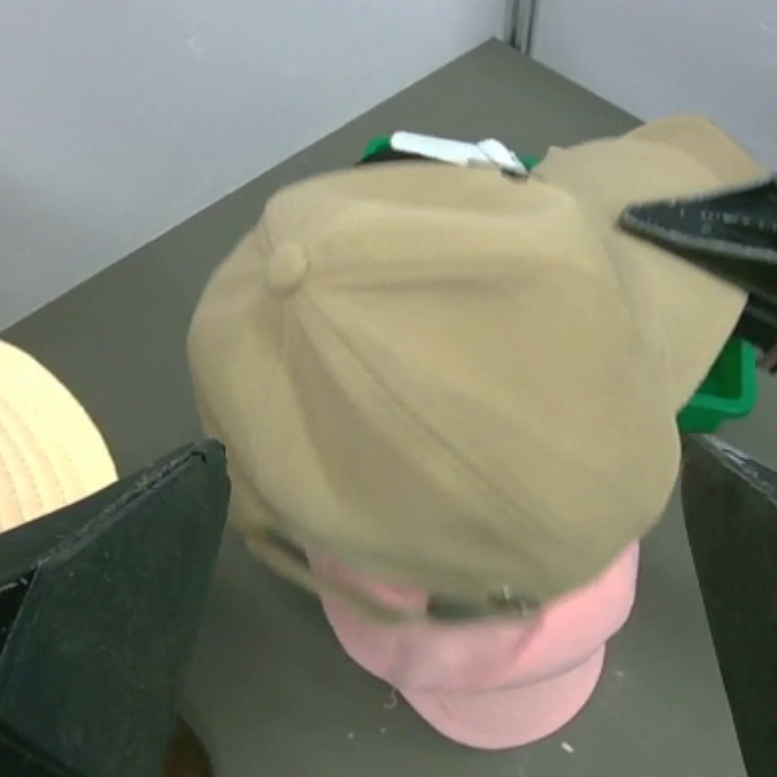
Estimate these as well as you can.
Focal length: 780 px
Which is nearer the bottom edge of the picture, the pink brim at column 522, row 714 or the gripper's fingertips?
the pink brim at column 522, row 714

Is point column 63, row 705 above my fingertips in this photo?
no

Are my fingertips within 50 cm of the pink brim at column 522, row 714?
yes

